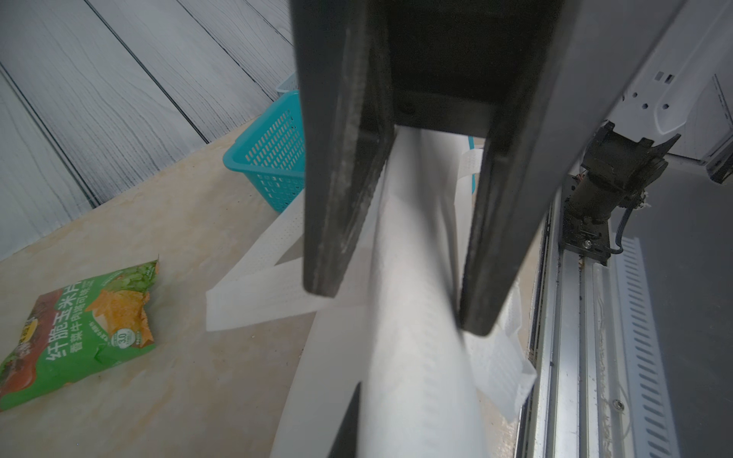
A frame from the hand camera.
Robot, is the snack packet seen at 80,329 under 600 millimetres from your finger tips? Yep.
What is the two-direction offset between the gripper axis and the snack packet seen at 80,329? Left: 307 millimetres and down: 106 millimetres.
